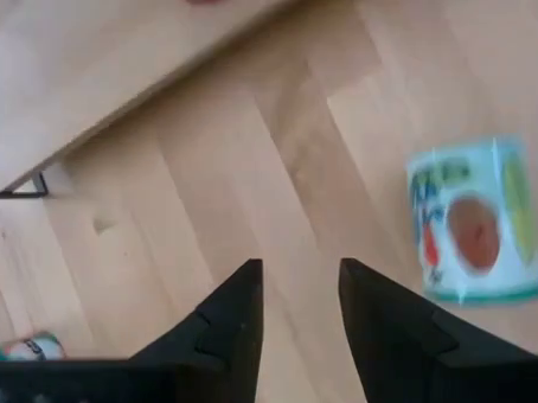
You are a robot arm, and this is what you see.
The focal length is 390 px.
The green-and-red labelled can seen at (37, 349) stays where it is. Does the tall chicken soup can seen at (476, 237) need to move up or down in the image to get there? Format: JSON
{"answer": "down"}
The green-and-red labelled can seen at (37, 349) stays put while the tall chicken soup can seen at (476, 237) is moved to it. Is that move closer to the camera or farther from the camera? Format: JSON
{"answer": "farther"}
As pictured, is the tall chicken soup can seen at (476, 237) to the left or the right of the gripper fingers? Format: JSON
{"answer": "right"}
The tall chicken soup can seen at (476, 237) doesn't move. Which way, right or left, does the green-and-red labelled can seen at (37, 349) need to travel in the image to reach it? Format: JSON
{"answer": "right"}
